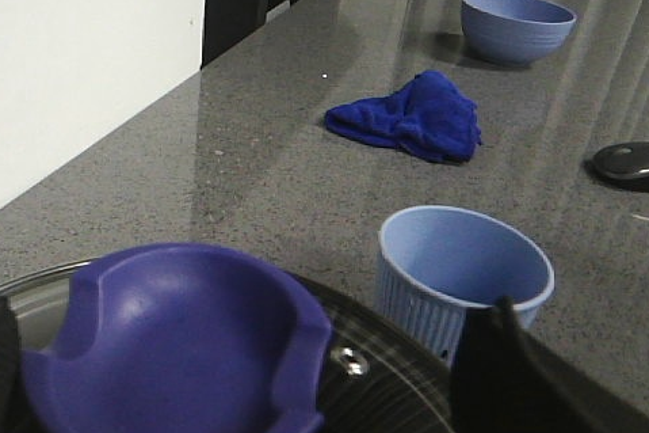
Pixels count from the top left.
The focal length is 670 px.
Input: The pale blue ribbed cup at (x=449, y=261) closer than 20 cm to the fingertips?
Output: nope
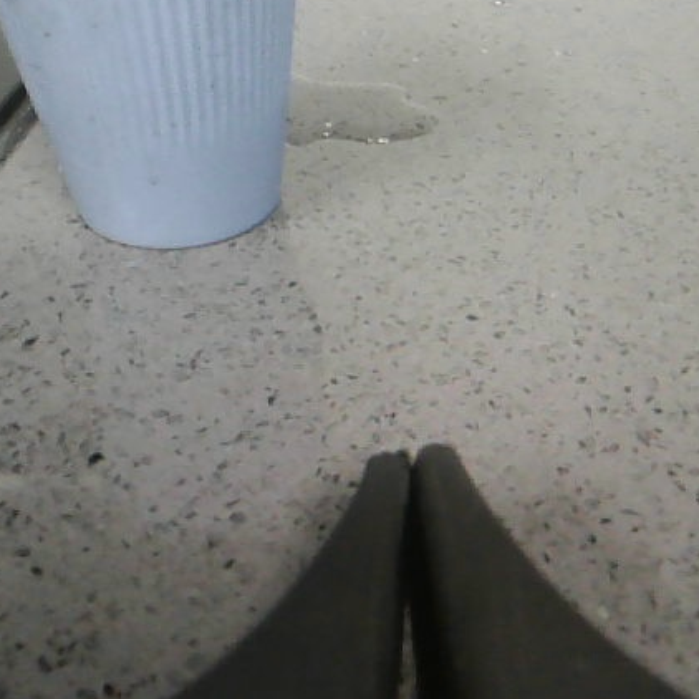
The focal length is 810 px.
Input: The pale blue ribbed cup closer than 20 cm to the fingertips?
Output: yep
